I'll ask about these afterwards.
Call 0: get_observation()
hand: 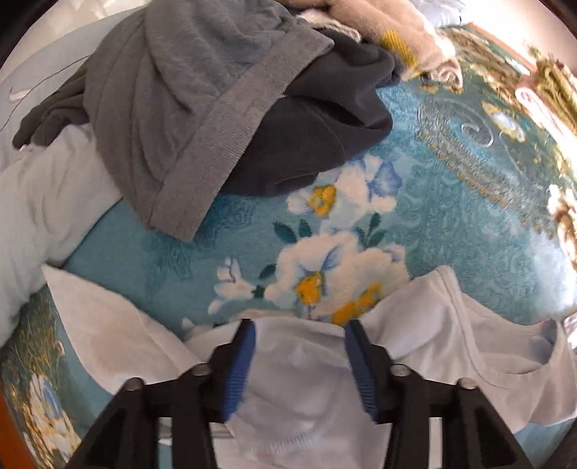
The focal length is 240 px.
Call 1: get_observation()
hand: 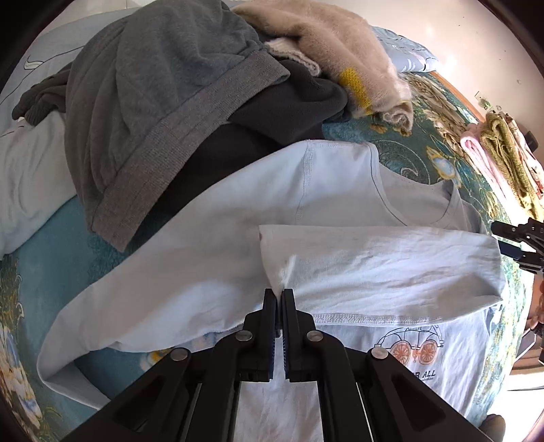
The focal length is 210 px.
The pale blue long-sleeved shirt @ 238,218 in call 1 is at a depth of 16.9 centimetres.
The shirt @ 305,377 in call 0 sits 14.1 centimetres from the camera.
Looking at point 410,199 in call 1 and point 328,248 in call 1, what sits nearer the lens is point 328,248 in call 1.
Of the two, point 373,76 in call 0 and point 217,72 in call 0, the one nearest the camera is point 217,72 in call 0.
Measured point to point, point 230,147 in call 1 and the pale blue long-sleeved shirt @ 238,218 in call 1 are 6.7 centimetres apart.
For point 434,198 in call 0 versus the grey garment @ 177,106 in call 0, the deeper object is point 434,198 in call 0.
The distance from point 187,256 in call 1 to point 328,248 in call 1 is 11.6 centimetres.
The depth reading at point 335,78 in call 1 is 18.2 centimetres.
